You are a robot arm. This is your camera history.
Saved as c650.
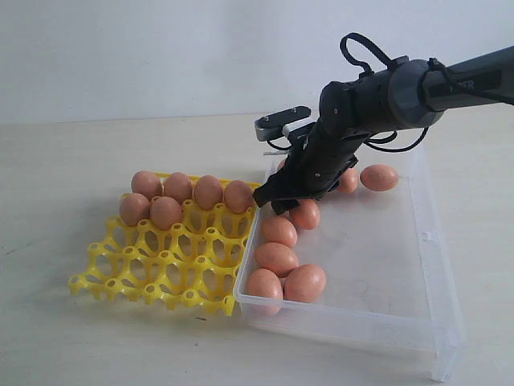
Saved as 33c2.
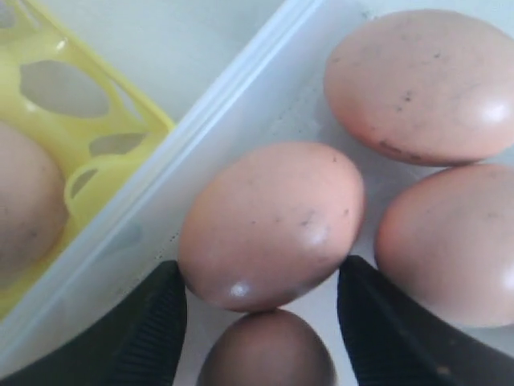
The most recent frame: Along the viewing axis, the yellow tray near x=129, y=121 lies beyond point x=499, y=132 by 3 centimetres.
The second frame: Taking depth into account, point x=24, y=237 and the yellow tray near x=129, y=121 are 5 centimetres apart.
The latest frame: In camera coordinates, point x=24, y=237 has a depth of 10 centimetres.
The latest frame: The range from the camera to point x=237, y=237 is 10 centimetres.
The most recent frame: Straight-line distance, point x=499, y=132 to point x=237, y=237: 7 centimetres.
